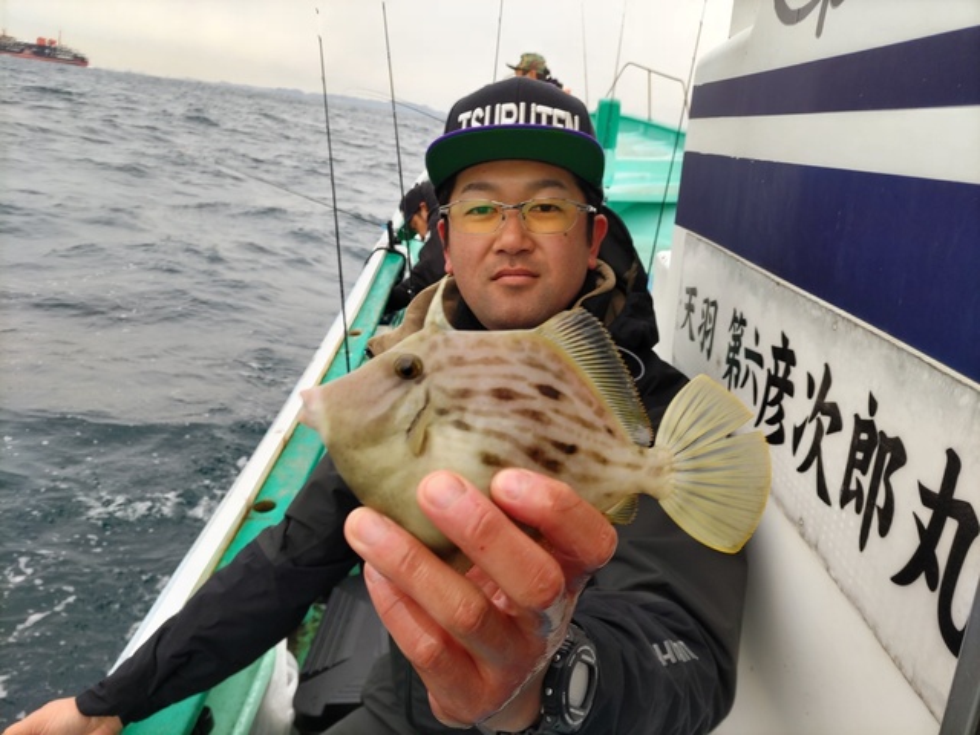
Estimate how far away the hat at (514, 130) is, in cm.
79.2
